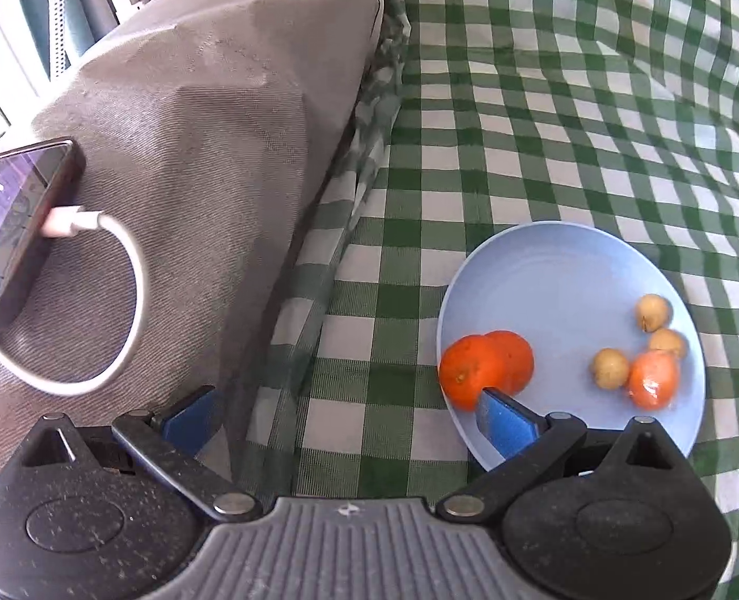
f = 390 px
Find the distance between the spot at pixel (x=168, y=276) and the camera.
13.3cm
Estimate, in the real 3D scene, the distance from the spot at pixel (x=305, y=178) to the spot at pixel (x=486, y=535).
23.7cm
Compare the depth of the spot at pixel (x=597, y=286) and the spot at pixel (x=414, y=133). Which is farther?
the spot at pixel (x=414, y=133)
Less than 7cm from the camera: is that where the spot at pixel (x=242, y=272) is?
nope
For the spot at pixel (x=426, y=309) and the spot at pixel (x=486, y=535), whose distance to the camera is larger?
the spot at pixel (x=426, y=309)
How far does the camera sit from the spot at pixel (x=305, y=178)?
24.9cm
